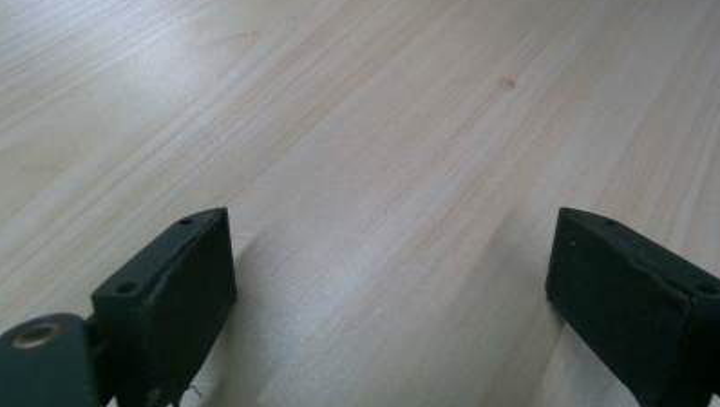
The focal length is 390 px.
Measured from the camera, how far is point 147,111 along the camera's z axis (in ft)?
0.435

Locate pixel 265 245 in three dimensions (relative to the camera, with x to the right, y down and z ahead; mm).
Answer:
(-27, 12, 110)

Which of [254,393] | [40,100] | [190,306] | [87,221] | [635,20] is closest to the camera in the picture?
[190,306]

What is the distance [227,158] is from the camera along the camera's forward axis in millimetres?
124

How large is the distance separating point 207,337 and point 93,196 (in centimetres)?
7.2

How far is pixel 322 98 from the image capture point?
5.39 inches

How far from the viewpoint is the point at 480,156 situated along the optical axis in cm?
12.5

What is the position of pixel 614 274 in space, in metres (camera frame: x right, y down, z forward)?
(0.046, 0.013, 0.072)

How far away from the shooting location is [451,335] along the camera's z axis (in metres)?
0.099

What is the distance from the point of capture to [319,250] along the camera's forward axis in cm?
11.0

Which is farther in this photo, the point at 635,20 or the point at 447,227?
the point at 635,20

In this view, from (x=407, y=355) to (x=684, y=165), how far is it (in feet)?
0.350

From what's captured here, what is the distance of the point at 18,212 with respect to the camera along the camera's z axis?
114 mm

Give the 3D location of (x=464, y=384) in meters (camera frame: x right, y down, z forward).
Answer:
(0.025, 0.043, 0.093)

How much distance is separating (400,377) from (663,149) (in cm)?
11.1

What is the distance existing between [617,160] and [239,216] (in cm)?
11.9

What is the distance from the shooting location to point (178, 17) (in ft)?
0.507

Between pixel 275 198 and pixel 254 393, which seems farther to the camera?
pixel 275 198

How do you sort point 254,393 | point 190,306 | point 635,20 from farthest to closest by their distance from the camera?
point 635,20 → point 254,393 → point 190,306

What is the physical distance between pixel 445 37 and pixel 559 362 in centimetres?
11.9

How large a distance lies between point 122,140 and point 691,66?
0.203 metres

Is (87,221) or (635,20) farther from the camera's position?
(635,20)

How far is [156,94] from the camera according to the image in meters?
0.136
